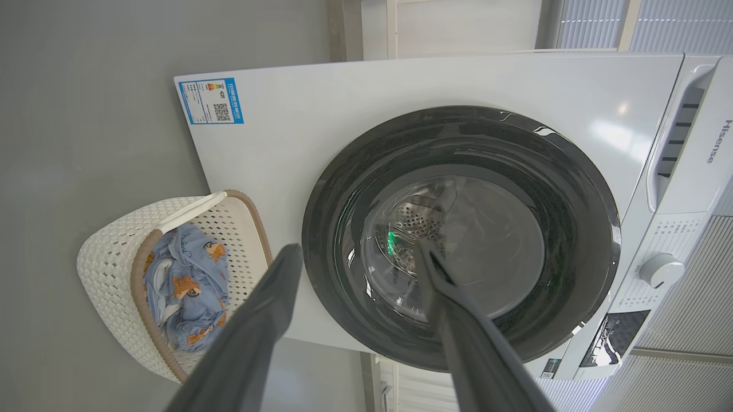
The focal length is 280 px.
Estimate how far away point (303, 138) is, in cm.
40.2
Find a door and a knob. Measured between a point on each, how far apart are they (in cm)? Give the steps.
Door: at (343, 188), depth: about 39.8 cm
Knob: at (659, 269), depth: about 37.1 cm
Difference across the image: about 44.9 cm
Depth difference = 39.8 - 37.1 = 2.7 cm
Total distance = sqrt(difference across the image^2 + depth difference^2) = sqrt(44.9^2 + 2.7^2) = 45.0 cm
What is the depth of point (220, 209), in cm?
45.1
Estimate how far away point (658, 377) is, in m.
1.438
